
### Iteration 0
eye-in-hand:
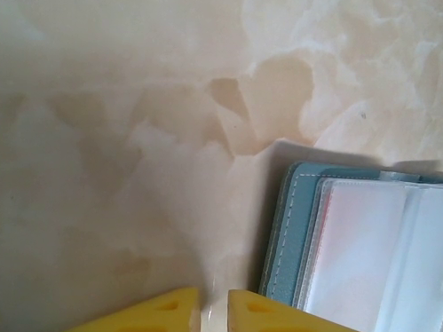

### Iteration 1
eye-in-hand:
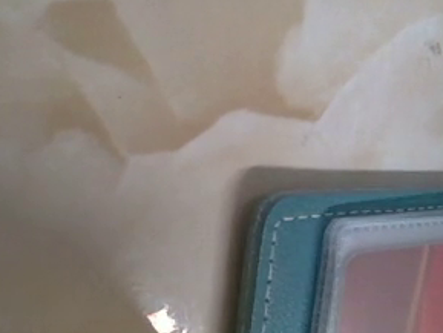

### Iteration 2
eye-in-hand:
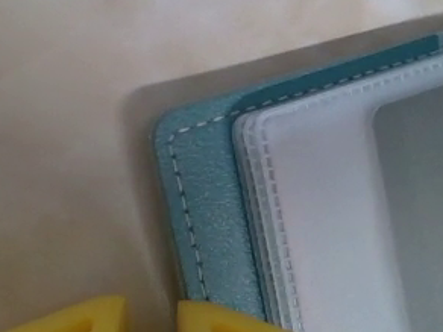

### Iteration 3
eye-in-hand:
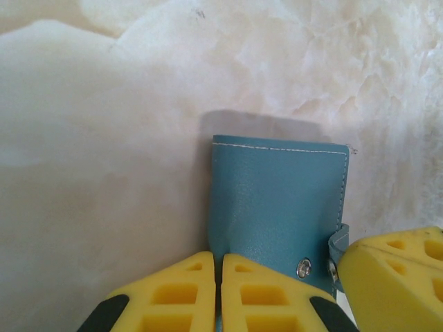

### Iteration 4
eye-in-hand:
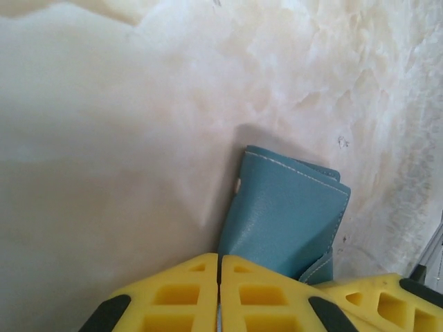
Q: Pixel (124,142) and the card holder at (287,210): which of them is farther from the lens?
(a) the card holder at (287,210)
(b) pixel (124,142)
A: (a)
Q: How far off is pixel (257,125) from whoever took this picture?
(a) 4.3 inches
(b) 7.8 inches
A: (a)
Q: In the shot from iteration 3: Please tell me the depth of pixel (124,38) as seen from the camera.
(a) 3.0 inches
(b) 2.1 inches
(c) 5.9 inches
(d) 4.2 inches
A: (a)
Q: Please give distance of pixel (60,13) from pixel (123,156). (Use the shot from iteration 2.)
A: 0.9 inches
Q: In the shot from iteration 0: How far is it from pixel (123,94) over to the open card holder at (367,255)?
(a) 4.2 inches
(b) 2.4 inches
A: (a)
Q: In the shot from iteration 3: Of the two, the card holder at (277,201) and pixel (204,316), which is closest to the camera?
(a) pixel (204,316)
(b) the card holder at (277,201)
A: (a)
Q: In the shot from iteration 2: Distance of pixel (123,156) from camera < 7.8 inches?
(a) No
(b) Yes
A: (b)
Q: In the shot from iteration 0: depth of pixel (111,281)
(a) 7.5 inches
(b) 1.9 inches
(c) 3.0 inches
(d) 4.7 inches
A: (c)
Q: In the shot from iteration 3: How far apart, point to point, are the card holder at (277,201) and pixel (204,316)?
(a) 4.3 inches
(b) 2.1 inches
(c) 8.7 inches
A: (b)
